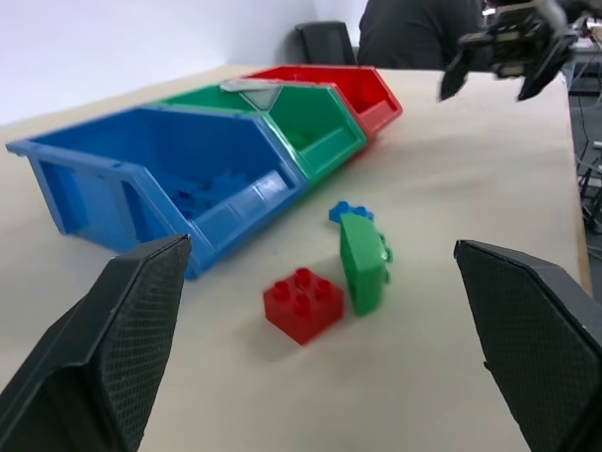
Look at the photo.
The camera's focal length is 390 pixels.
By what amount is the spot at pixel (55, 241) deeper than the spot at pixel (362, 223)? Use cm.

6.5

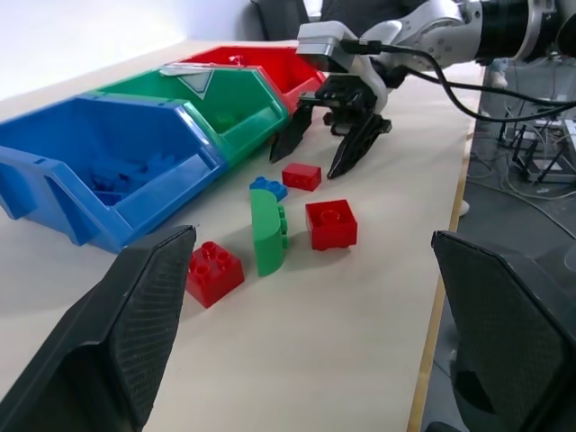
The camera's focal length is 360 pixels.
By what amount is the spot at pixel (42, 214) deeper than the spot at pixel (413, 343)? Use cm.

11.3

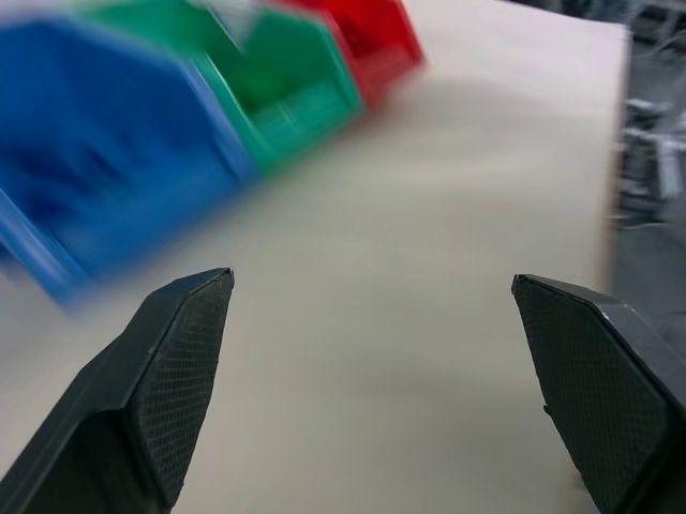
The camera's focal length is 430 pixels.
By what amount is the spot at pixel (77, 182) deeper than the spot at pixel (190, 341)? Use cm.

15.4

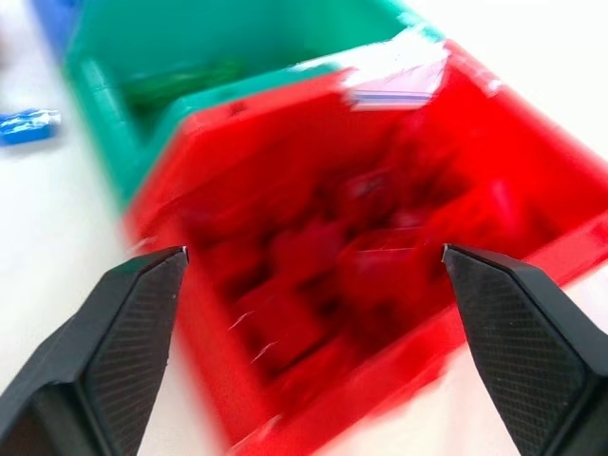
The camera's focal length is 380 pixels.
By what amount is the spot at pixel (345, 105) deeper than the spot at pixel (199, 104)? Use cm.

2.6

